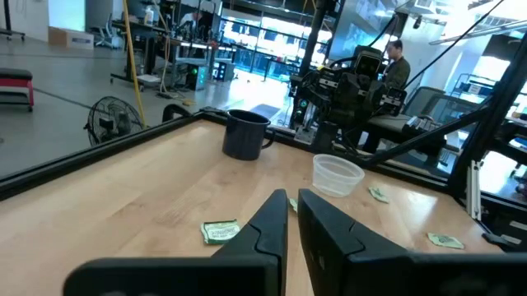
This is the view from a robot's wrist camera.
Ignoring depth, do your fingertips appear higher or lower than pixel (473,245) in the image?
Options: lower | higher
higher
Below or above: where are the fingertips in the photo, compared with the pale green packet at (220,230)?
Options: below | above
above
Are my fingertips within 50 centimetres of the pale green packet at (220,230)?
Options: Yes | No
Yes
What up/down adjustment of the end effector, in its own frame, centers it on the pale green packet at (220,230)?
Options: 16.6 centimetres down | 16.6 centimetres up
16.6 centimetres down
